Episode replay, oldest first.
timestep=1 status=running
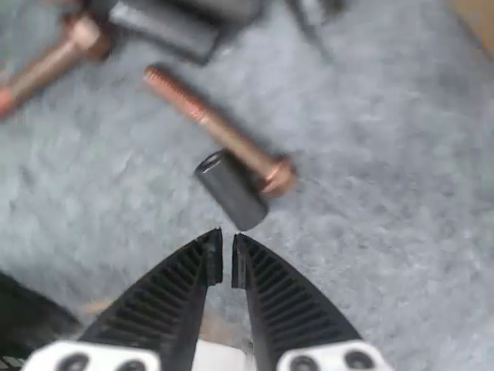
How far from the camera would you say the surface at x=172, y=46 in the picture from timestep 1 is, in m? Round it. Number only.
0.12
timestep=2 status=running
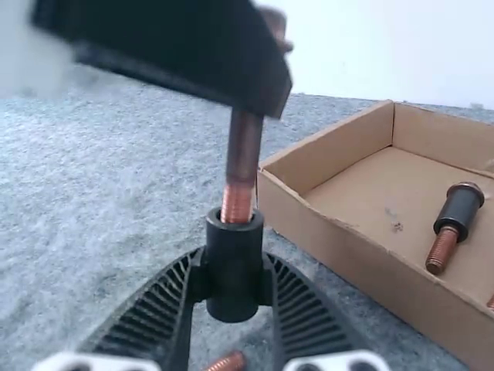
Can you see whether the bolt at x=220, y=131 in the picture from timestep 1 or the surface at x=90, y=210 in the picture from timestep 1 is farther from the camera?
surface at x=90, y=210 in the picture from timestep 1
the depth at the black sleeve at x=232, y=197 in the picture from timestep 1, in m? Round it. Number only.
0.15
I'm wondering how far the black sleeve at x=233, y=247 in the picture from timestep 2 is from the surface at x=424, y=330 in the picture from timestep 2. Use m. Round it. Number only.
0.11
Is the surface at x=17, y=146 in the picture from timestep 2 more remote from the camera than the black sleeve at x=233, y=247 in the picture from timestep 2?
Yes
